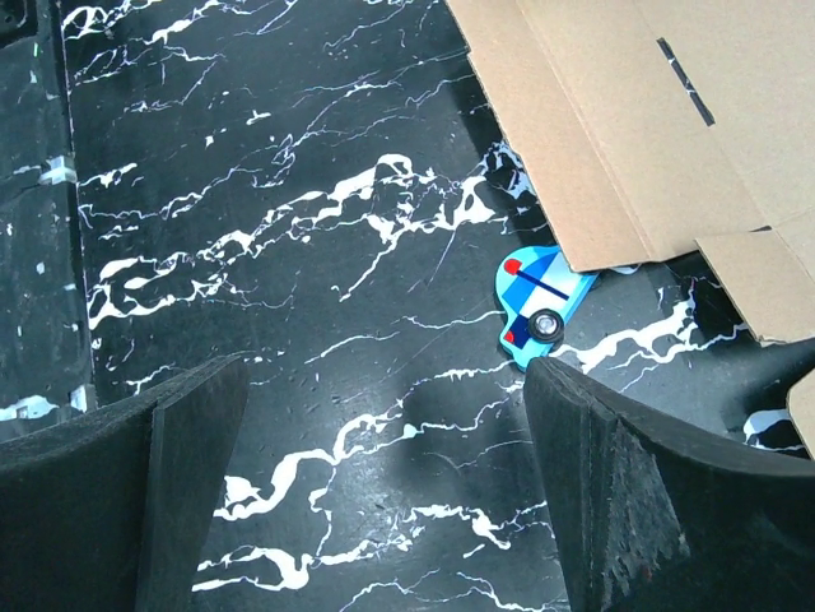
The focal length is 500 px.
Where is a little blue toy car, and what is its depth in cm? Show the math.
Location: (539, 292)
Endpoints: (496, 284), (565, 322)
Size in the image = sqrt((565 - 496)^2 + (322 - 284)^2) = 79 px
Actual size ≈ 3.8 cm
Depth = focal length * actual size / size in the image = 500 * 3.8 / 79 = 24.1 cm
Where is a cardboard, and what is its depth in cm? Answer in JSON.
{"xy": [657, 117], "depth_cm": 26.6}
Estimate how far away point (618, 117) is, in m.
0.269
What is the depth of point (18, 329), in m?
0.313
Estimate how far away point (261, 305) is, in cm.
28.5
